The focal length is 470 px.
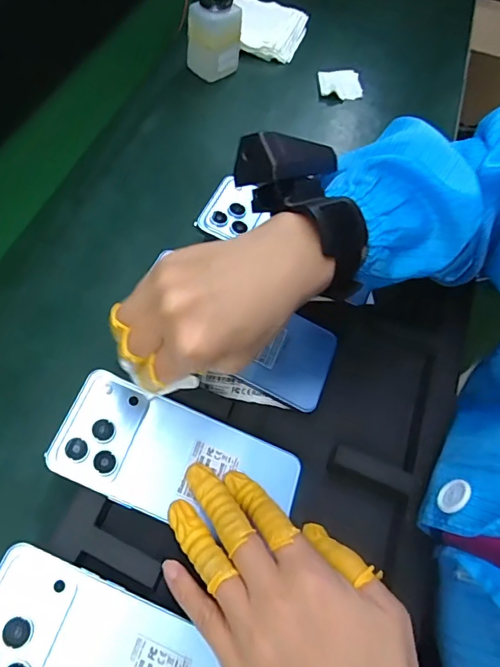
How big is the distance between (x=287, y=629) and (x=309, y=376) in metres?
0.178

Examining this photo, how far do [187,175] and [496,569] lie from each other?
438mm

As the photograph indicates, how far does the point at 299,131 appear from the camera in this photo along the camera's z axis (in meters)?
0.563

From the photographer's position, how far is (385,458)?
0.350 meters

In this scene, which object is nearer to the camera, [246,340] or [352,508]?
[246,340]

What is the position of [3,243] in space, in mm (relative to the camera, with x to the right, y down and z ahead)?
(-295, -109, 509)

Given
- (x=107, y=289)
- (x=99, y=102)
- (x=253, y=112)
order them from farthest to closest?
(x=99, y=102) → (x=253, y=112) → (x=107, y=289)

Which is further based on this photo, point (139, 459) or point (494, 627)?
point (139, 459)

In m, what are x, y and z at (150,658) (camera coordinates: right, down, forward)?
(-0.061, 0.180, 0.269)

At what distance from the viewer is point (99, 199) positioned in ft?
1.558

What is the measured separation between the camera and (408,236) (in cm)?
30.5

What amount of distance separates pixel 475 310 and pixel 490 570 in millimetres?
202

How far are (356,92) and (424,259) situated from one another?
14.94 inches

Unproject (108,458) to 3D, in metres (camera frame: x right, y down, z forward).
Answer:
(-0.098, 0.080, 0.304)

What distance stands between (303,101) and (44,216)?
0.354 metres

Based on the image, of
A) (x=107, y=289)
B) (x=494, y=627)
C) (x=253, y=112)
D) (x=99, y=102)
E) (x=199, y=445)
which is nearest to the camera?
(x=494, y=627)

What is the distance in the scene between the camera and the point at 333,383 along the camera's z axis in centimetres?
38.7

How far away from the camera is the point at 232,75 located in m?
0.601

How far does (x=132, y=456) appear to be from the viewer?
1.024 feet

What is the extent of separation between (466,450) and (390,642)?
0.368 feet

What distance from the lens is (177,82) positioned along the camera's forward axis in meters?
0.602

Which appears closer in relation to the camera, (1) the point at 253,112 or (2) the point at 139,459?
(2) the point at 139,459

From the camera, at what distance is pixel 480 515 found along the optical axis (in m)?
0.260
